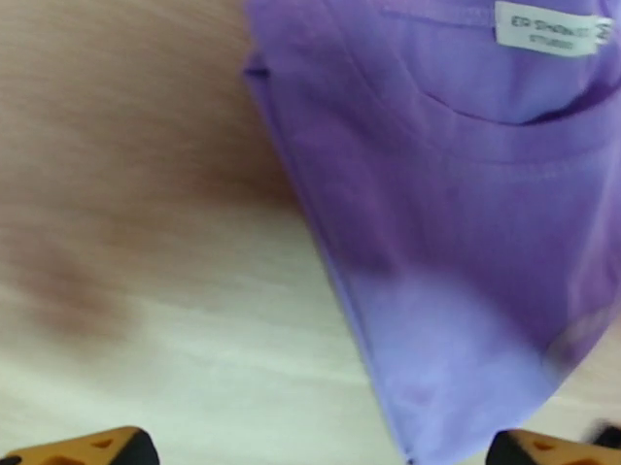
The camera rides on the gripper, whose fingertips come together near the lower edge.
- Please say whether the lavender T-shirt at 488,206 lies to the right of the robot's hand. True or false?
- True.
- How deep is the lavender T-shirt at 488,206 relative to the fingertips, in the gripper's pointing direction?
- Around 7.4cm.
